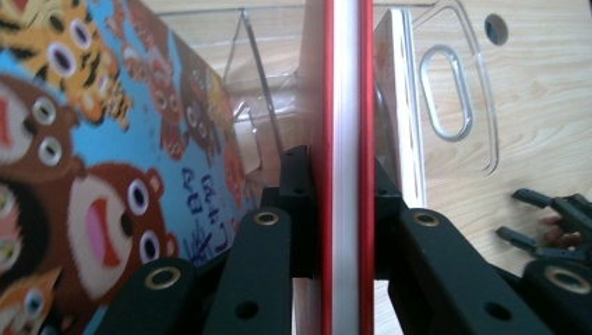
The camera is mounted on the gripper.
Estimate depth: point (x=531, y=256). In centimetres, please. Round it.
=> 44
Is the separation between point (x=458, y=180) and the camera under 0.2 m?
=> no
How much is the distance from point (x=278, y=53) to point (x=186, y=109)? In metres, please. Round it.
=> 0.19
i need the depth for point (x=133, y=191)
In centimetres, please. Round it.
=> 10
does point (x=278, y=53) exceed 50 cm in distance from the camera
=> no
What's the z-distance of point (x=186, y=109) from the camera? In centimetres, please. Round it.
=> 17
